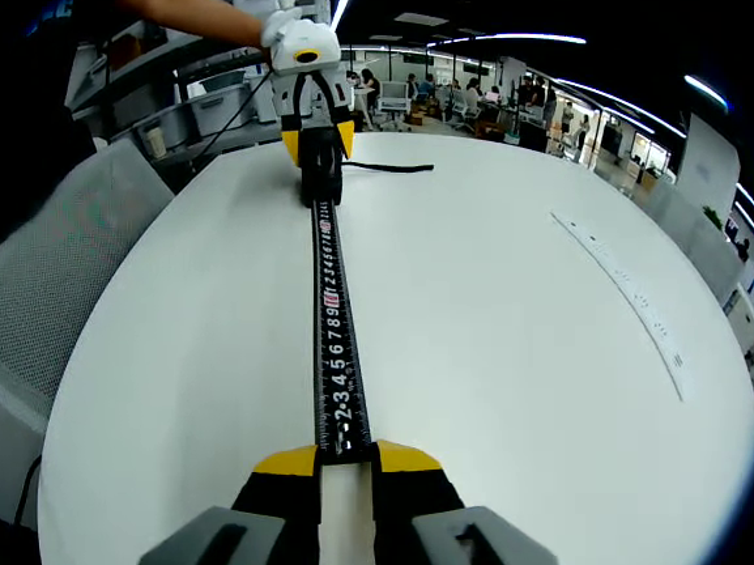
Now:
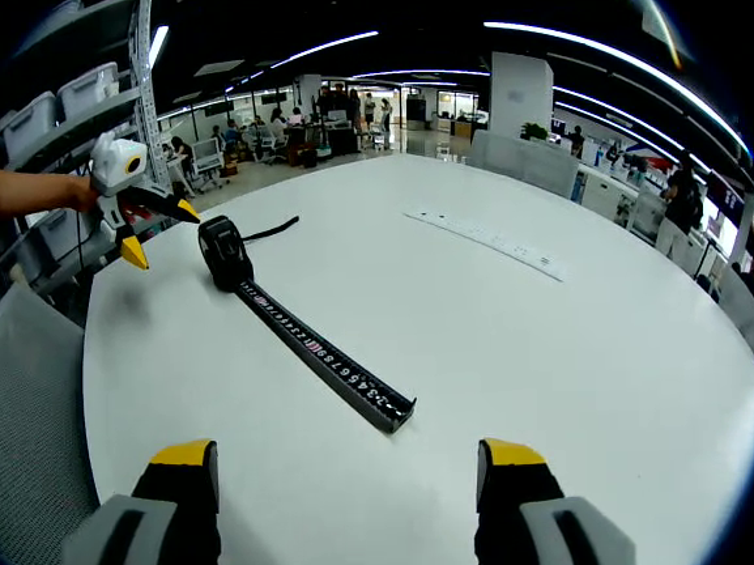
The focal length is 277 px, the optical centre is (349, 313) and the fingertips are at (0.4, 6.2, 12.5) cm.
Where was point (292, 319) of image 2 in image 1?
[337, 259]
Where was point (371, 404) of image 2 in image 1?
[328, 405]
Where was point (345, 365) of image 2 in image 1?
[343, 342]
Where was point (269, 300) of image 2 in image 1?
[334, 229]
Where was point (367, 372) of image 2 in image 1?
[358, 366]
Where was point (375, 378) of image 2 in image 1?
[359, 381]
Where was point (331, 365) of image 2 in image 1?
[328, 331]
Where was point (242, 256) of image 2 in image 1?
[333, 173]
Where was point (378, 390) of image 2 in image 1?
[350, 396]
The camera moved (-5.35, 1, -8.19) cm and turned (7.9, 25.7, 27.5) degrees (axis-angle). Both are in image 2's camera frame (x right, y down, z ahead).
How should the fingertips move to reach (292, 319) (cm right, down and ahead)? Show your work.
Same point in image 1: (337, 259)
Lens distortion: small
Without the rotation = (337, 259) rotated by (-7.9, -25.7, -27.5) degrees = (188, 338)
Shift in x = 188 - 292 = -104 px
Pixels from centre = 188 - 349 = -161 px
Depth = (focal length * move right - pixels from centre * move ahead) / shift = (277 * (-5.35) - (-161) * (-8.19)) / (-104) = (-1481.95 - 1318.59) / (-104) = -2800.54 / (-104) = 26.9 cm
Right of the camera: about -5.7 cm
Down from the camera: about 0.6 cm
From the fingertips = (right, down, depth) - fingertips = (-5.7, 0.6, 26.9) - (0.4, 6.2, 12.5) = (-6.1, -5.6, 14.4) cm
Between the fingers? no
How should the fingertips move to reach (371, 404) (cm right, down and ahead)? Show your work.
Same point in image 1: (328, 405)
Lens distortion: small
Without the rotation = (328, 405) rotated by (-7.9, -25.7, -27.5) degrees = (256, 493)
Shift in x = 256 - 371 = -115 px
Pixels from centre = 256 - 349 = -93 px
Depth = (focal length * move right - pixels from centre * move ahead) / shift = (277 * (-5.35) - (-93) * (-8.19)) / (-115) = (-1481.95 - 761.67) / (-115) = -2243.62 / (-115) = 19.5 cm
Right of the camera: about 1.6 cm
Down from the camera: about 6.7 cm
From the fingertips = (right, down, depth) - fingertips = (1.6, 6.7, 19.5) - (0.4, 6.2, 12.5) = (1.2, 0.5, 7.0) cm
Between the fingers? no
